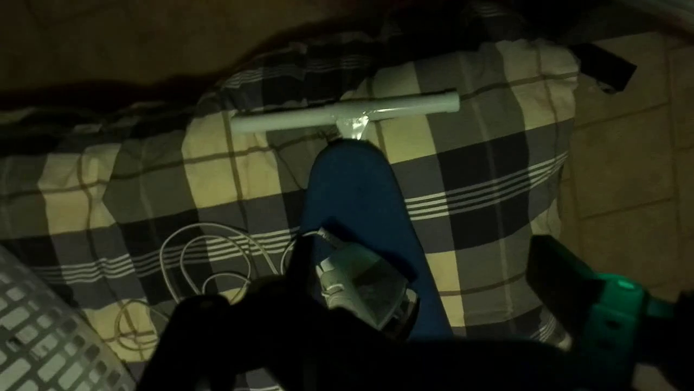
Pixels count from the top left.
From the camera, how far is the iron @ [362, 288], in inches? 18.9
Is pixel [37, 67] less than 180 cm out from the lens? Yes
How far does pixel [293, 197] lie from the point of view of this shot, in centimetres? 61.7
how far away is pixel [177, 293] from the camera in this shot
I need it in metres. 0.692
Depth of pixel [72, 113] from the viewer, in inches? 31.4
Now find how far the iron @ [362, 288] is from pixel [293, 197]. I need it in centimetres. 20.5
